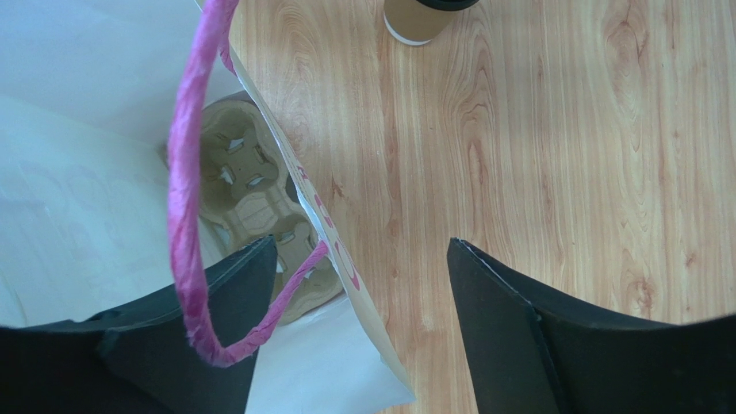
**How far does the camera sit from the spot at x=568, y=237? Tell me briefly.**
The spot at x=568, y=237 is at a depth of 0.425 meters.

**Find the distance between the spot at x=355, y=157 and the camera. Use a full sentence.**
In camera coordinates, the spot at x=355, y=157 has a depth of 0.405 meters.

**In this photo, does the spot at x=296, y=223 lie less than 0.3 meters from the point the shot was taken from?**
Nope.

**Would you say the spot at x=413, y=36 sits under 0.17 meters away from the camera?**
Nope.

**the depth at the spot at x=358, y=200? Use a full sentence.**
The range from the camera to the spot at x=358, y=200 is 0.405 meters.

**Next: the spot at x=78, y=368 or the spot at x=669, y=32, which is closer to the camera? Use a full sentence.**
Comparing how far the spot at x=78, y=368 and the spot at x=669, y=32 are from the camera, the nearer is the spot at x=78, y=368.

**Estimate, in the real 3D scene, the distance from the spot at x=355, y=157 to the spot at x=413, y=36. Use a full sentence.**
The spot at x=355, y=157 and the spot at x=413, y=36 sit about 0.139 meters from each other.

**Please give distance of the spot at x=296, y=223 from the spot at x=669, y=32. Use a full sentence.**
The direct distance between the spot at x=296, y=223 and the spot at x=669, y=32 works out to 0.488 meters.

